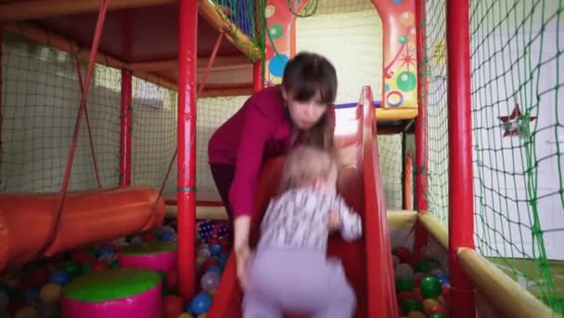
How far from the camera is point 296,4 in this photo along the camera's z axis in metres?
2.28

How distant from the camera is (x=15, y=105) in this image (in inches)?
86.0

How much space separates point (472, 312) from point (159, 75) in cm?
293

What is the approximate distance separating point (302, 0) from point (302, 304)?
77.0 inches

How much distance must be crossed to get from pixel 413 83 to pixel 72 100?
2292 millimetres

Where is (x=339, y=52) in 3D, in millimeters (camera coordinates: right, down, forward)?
(385, -717, 2486)

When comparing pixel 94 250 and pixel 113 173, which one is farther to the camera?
pixel 113 173

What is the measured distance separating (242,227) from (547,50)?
301 cm

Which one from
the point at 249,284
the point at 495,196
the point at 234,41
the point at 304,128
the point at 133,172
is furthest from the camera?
the point at 133,172

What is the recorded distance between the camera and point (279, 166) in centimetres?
133

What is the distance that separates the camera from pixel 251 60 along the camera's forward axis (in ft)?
8.19

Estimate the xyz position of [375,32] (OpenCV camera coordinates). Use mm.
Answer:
(660, -896, 2607)

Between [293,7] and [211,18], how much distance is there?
761 millimetres

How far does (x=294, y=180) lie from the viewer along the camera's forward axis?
1.05 m

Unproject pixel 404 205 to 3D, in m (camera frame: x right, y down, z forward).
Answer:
(0.89, 0.33, 2.67)

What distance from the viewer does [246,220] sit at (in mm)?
963

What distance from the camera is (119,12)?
71.2 inches

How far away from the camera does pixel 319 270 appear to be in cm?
81

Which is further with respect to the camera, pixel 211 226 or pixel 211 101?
pixel 211 101

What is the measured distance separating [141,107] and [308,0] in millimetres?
2011

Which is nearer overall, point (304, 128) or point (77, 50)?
point (304, 128)

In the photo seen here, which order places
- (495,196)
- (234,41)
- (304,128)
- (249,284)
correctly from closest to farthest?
(249,284) < (304,128) < (234,41) < (495,196)

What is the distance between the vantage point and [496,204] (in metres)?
3.00
